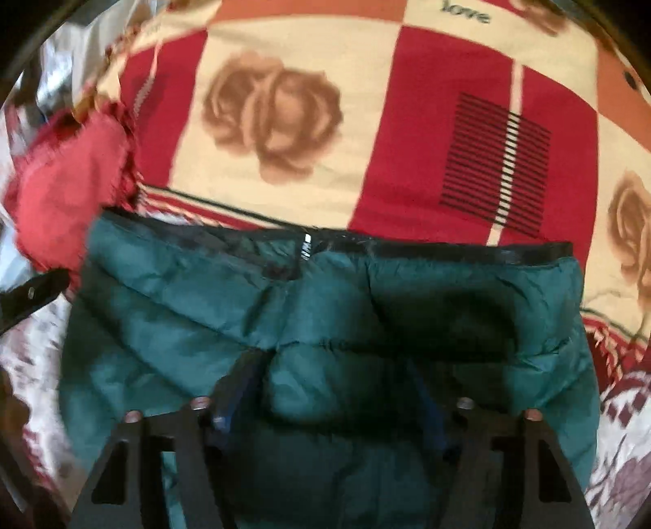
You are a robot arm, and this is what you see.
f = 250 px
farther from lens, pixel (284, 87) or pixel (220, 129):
pixel (220, 129)
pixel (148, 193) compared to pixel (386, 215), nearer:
pixel (386, 215)
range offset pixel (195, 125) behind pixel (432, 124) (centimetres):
6.4
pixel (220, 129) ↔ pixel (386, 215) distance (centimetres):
23.7
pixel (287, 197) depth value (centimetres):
25.0
